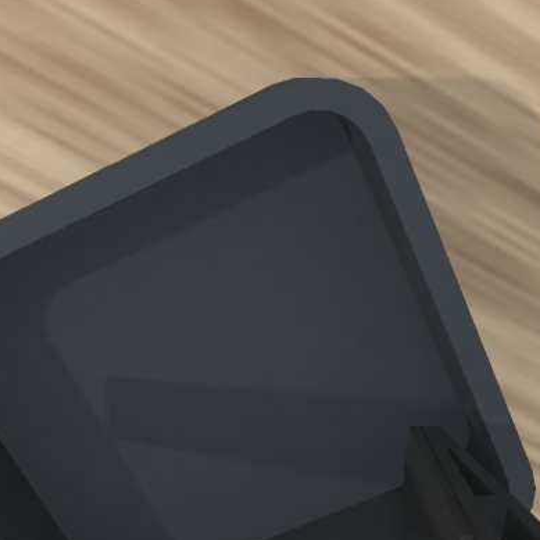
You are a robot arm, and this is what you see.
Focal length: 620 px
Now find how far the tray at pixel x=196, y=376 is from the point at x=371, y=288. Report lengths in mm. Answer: 49
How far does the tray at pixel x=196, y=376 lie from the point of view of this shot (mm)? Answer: 155
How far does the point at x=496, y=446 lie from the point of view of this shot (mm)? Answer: 138
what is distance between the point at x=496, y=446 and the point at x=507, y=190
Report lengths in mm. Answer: 58
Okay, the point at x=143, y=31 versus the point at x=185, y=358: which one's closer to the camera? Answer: point at x=143, y=31
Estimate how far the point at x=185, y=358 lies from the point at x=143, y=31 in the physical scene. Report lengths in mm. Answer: 77
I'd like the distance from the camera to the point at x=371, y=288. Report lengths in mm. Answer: 150
